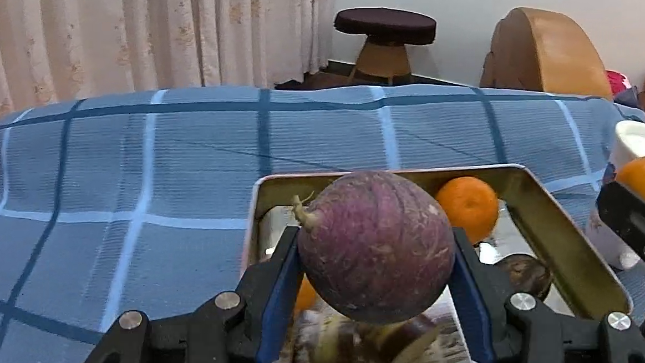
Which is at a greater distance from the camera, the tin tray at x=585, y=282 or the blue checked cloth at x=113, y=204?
the blue checked cloth

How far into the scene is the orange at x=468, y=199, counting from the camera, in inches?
8.6 in

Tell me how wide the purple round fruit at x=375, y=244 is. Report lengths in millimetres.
43 mm

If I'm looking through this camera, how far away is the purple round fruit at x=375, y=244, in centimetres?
8.4 cm

